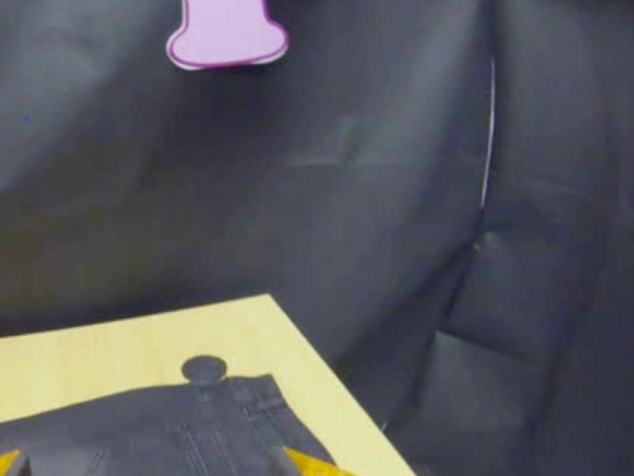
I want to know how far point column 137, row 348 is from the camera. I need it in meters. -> 0.55
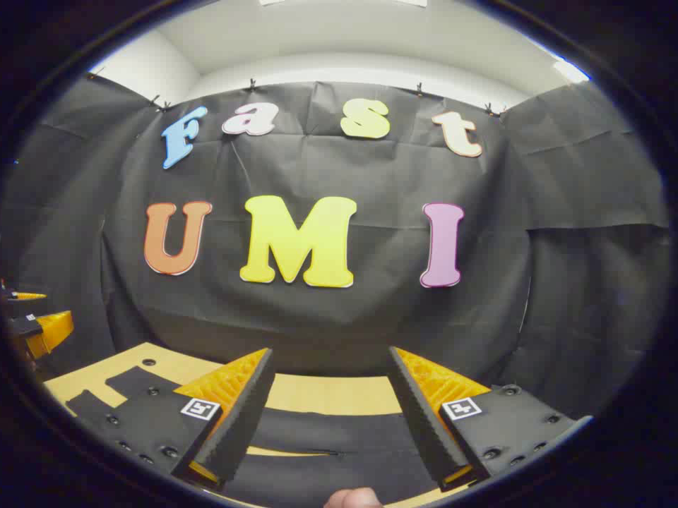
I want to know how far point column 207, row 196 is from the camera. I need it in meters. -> 0.64
